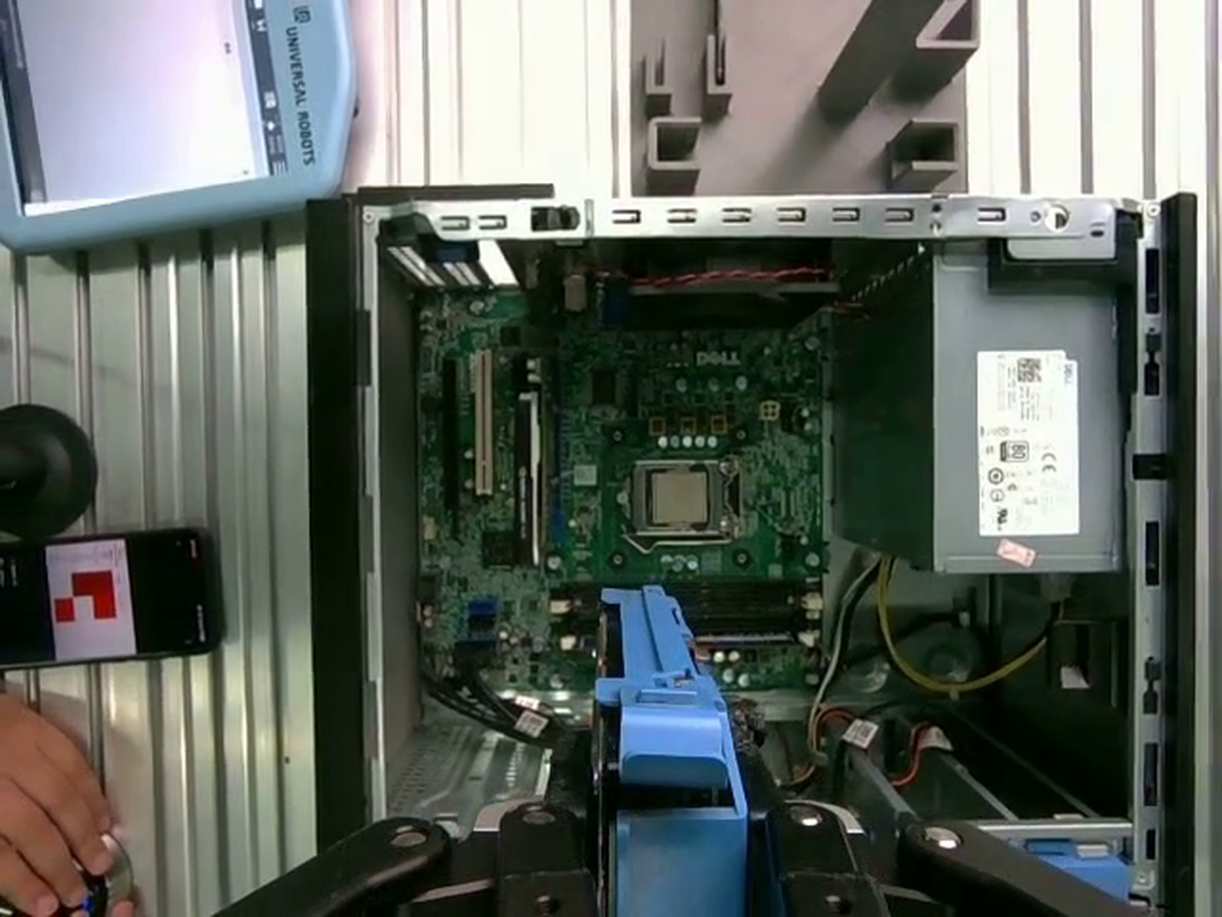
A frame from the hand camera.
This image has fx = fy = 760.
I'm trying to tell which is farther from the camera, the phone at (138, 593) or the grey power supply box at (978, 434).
phone
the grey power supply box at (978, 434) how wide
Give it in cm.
14.8
